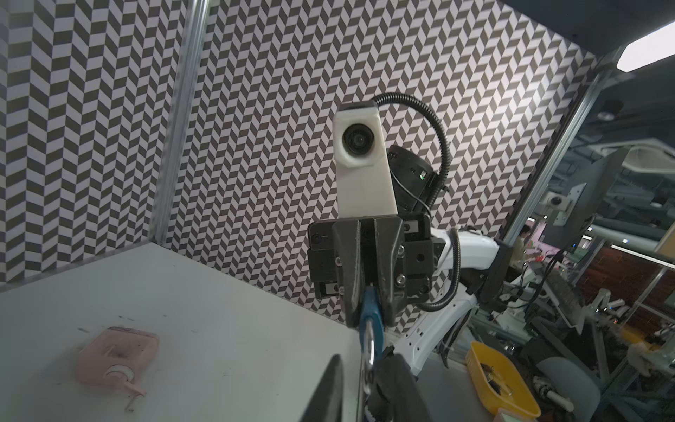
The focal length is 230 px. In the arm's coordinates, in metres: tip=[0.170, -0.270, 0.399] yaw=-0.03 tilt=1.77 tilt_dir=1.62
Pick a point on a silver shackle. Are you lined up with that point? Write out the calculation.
Silver shackle: pixel (370, 353)
Going straight down, the gripper lands at: (363, 369)
Gap right in the picture ≈ 0.001 m
Gap up in the picture ≈ 0.003 m
Picture right, in the arm's axes = (cos(yaw), sin(yaw)) = (cos(-0.03), sin(-0.03)) = (1.000, -0.030)
Picture up, in the arm's axes = (-sin(yaw), cos(yaw)) = (0.030, 1.000)
Move = gap right × picture right + gap up × picture up = 0.001 × (1.000, -0.030) + 0.003 × (0.030, 1.000) = (0.001, 0.003) m
Goal = tip + move = (0.170, -0.270) + (0.001, 0.003) = (0.171, -0.267) m
Length of the move = √(0.001² + 0.003²) = 0.003 m
Lined up (within 0.02 m)? 0.003 < 0.02, so yes
